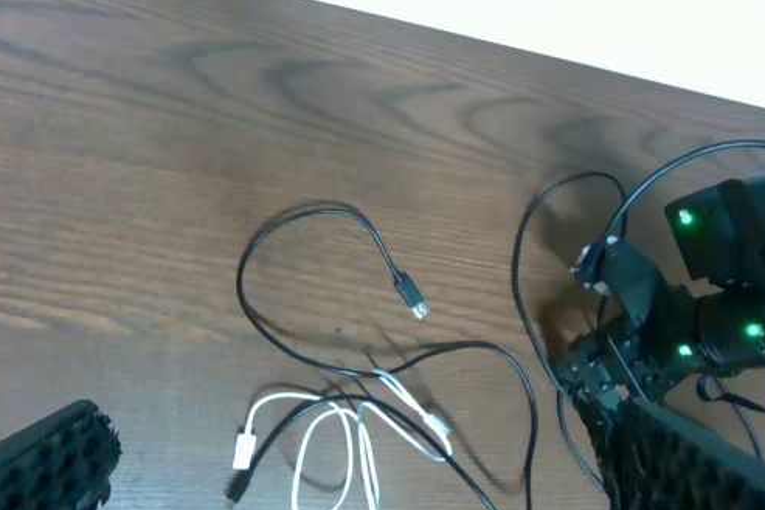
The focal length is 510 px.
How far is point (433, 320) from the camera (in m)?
0.475
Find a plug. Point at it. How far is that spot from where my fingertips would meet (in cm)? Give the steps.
Where the fingertips would meet: pixel (355, 428), depth ≈ 9.5 cm
Plug: pixel (410, 293), depth ≈ 46.9 cm
Ahead = object depth - fingertip depth = 46.9 - 9.5 = 37.4 cm
Right of the fingertips ≈ 4.7 cm
Down from the fingertips ≈ 0.7 cm
Distance = √(ahead² + right² + down²) = √(37.4² + 4.7² + 0.7²) = 37.7 cm
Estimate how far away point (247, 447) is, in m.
0.400
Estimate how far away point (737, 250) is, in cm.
32.3
